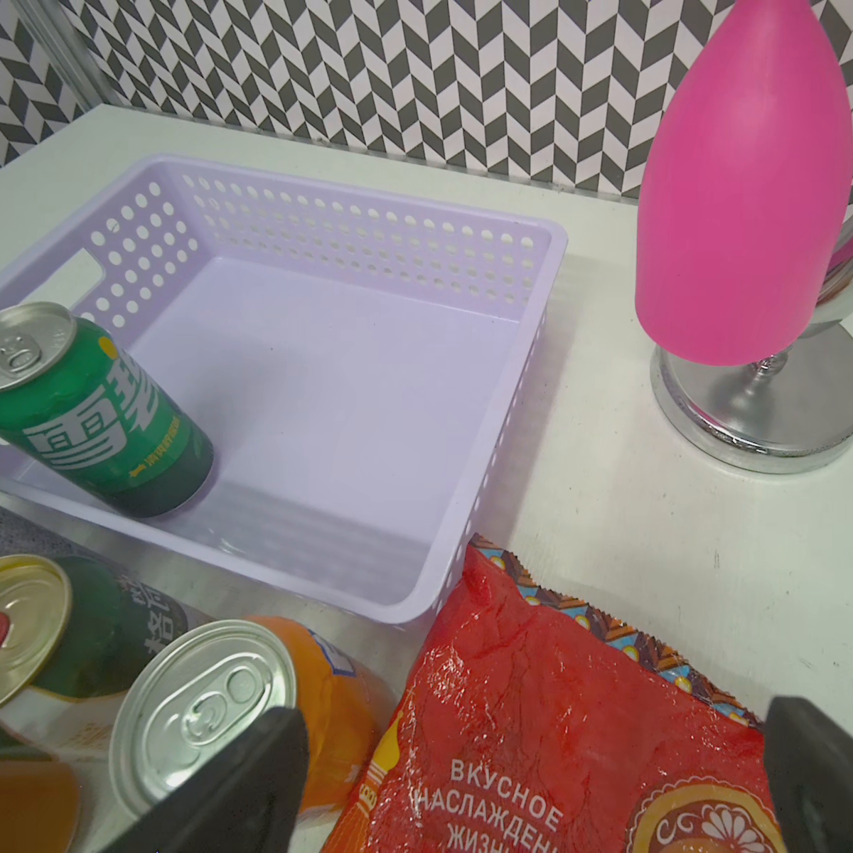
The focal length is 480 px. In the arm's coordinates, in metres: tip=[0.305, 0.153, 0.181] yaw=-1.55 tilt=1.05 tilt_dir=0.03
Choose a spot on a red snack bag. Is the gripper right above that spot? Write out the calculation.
Red snack bag: at (562, 738)
Going straight down, the gripper lands at: (515, 753)
Gap right in the picture: about 0.021 m
Gap up in the picture: about 0.006 m
Picture right, in the arm's axes = (cos(yaw), sin(yaw)) = (cos(-1.55), sin(-1.55)) = (0.021, -1.000)
Picture up, in the arm's axes = (-sin(yaw), cos(yaw)) = (1.000, 0.021)
Move = gap right * picture right + gap up * picture up = 0.021 * (0.021, -1.000) + 0.006 * (1.000, 0.021) = (0.006, -0.021) m
Goal = tip + move = (0.305, 0.153) + (0.006, -0.021) = (0.311, 0.132) m
Length of the move = sqrt(0.006^2 + (-0.021)^2) = 0.022 m
Lined up (within 0.02 m)? 0.022 >= 0.02, so no
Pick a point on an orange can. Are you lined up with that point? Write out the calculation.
Orange can: at (239, 667)
Going straight down, the gripper lands at: (515, 753)
Gap right in the picture: about -0.088 m
Gap up in the picture: about 0.017 m
Picture right, in the arm's axes = (cos(yaw), sin(yaw)) = (cos(-1.55), sin(-1.55)) = (0.021, -1.000)
Picture up, in the arm's axes = (-sin(yaw), cos(yaw)) = (1.000, 0.021)
Move = gap right * picture right + gap up * picture up = -0.088 * (0.021, -1.000) + 0.017 * (1.000, 0.021) = (0.015, 0.088) m
Goal = tip + move = (0.305, 0.153) + (0.015, 0.088) = (0.320, 0.241) m
Length of the move = sqrt(0.015^2 + 0.088^2) = 0.089 m
Lined up (within 0.02 m)? 0.089 >= 0.02, so no
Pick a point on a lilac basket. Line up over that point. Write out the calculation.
Lilac basket: at (330, 315)
Going straight down, the gripper lands at: (515, 753)
Gap right in the picture: about -0.142 m
Gap up in the picture: about 0.277 m
Picture right, in the arm's axes = (cos(yaw), sin(yaw)) = (cos(-1.55), sin(-1.55)) = (0.021, -1.000)
Picture up, in the arm's axes = (-sin(yaw), cos(yaw)) = (1.000, 0.021)
Move = gap right * picture right + gap up * picture up = -0.142 * (0.021, -1.000) + 0.277 * (1.000, 0.021) = (0.274, 0.148) m
Goal = tip + move = (0.305, 0.153) + (0.274, 0.148) = (0.579, 0.301) m
Length of the move = sqrt(0.274^2 + 0.148^2) = 0.311 m
Already lined up (within 0.02 m)? 0.311 >= 0.02, so no
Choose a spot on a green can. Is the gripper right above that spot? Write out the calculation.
Green can: at (45, 380)
Going straight down, the gripper lands at: (515, 753)
Gap right in the picture: about -0.215 m
Gap up in the picture: about 0.132 m
Picture right, in the arm's axes = (cos(yaw), sin(yaw)) = (cos(-1.55), sin(-1.55)) = (0.021, -1.000)
Picture up, in the arm's axes = (-sin(yaw), cos(yaw)) = (1.000, 0.021)
Move = gap right * picture right + gap up * picture up = -0.215 * (0.021, -1.000) + 0.132 * (1.000, 0.021) = (0.127, 0.218) m
Goal = tip + move = (0.305, 0.153) + (0.127, 0.218) = (0.432, 0.371) m
Length of the move = sqrt(0.127^2 + 0.218^2) = 0.252 m
Lined up (within 0.02 m)? 0.252 >= 0.02, so no
